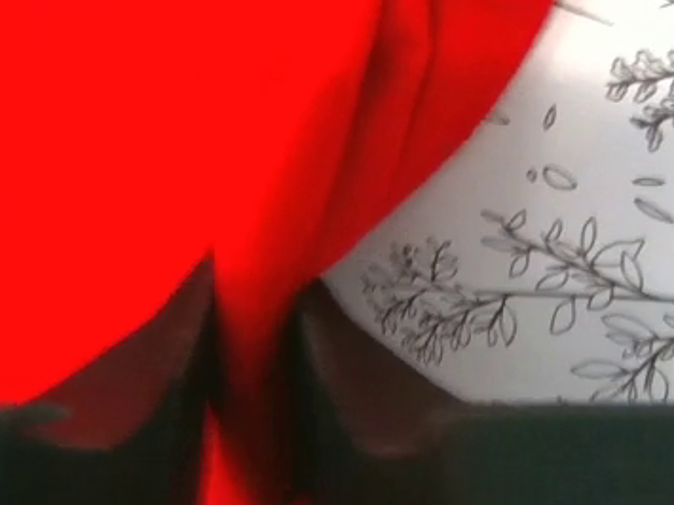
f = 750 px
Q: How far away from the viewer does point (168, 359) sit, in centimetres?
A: 9.3cm or so.
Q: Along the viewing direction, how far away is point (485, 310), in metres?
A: I'd estimate 0.135m.
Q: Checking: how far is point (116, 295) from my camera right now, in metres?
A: Its depth is about 0.165m.
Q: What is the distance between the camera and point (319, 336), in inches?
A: That's 4.1in.
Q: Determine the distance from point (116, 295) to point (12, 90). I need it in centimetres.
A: My estimate is 5.1cm.
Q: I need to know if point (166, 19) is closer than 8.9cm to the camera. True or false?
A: False
